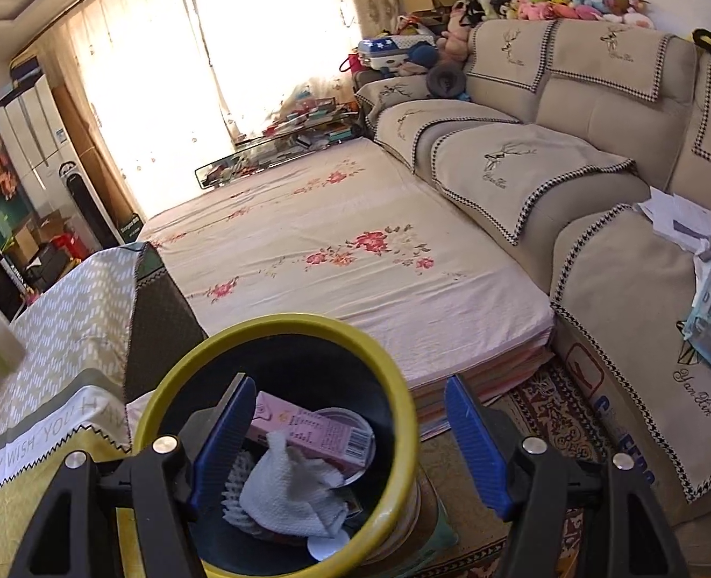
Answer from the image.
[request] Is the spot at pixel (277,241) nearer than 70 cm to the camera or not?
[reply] nope
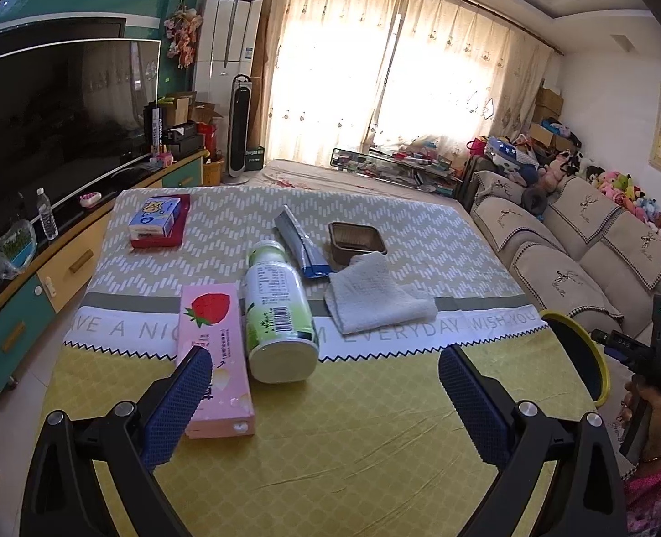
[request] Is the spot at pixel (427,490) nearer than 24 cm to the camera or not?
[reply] yep
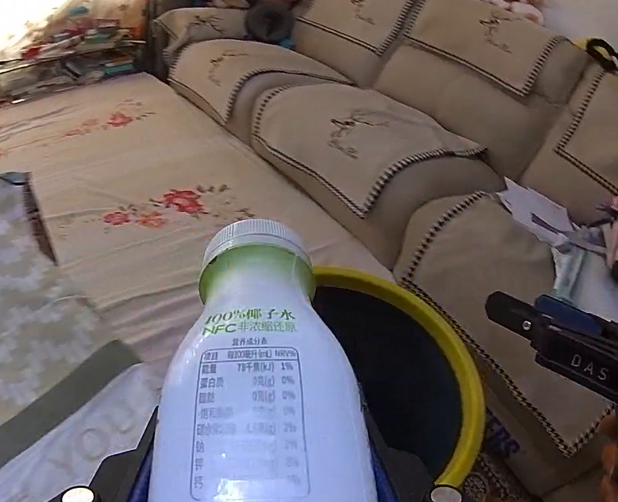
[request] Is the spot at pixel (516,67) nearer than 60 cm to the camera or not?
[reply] nope
